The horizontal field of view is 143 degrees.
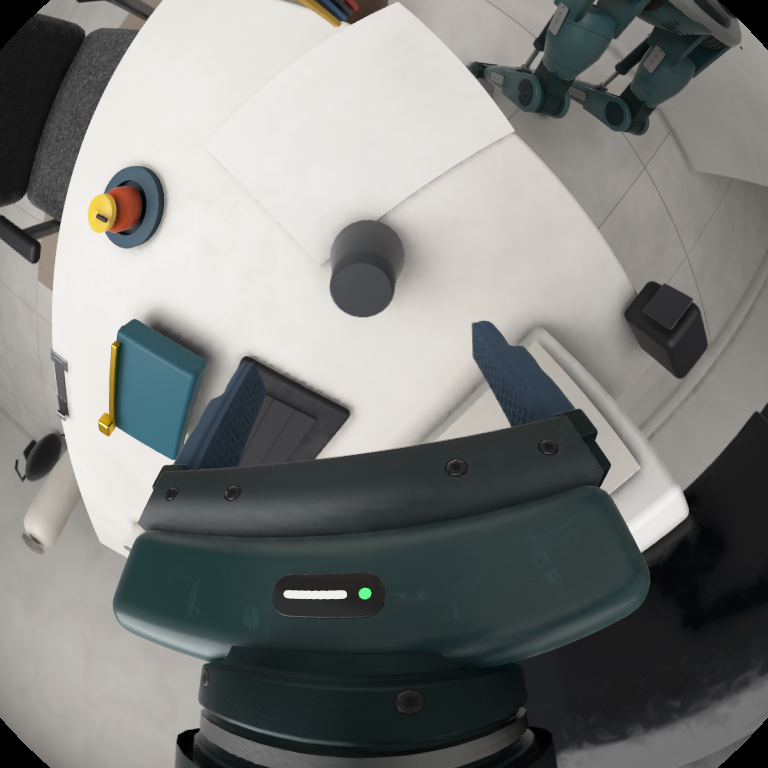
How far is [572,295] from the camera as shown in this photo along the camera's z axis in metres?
0.369

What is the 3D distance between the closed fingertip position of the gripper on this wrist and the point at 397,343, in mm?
257

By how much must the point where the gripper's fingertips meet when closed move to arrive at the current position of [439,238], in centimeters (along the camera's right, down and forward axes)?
(7.6, -15.7, 17.6)

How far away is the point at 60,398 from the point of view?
0.414 meters

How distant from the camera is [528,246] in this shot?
0.332 meters

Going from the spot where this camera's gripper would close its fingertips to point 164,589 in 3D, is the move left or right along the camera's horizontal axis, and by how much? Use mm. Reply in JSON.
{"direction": "left", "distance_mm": 33}

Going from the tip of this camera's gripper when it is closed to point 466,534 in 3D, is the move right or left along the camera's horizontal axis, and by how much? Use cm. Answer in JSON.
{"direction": "right", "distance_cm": 2.5}

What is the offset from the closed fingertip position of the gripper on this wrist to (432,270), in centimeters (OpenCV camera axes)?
(6.9, -12.4, 19.8)

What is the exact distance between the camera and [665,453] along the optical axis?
1.506 meters

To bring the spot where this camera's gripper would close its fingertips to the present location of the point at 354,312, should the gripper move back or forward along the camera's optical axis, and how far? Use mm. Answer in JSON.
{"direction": "forward", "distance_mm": 109}

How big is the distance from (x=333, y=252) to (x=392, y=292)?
9.0 cm

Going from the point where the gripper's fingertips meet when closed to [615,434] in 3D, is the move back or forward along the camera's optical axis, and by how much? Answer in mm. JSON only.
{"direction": "forward", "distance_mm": 63}

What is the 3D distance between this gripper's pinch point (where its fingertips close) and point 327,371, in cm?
28.0

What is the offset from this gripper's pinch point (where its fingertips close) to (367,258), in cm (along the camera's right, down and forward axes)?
(-0.3, -8.9, 8.2)

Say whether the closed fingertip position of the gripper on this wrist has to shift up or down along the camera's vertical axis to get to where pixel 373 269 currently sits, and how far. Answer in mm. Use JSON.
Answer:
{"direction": "up", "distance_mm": 79}

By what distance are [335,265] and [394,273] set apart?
5.3 cm

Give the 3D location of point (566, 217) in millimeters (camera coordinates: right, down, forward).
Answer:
(236, -215, 307)

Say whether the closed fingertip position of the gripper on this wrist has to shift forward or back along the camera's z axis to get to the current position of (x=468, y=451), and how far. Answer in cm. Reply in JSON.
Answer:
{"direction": "back", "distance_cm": 9.0}

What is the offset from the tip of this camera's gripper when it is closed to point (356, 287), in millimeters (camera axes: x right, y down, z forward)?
(-12, -67, 94)

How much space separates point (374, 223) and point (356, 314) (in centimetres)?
11.4
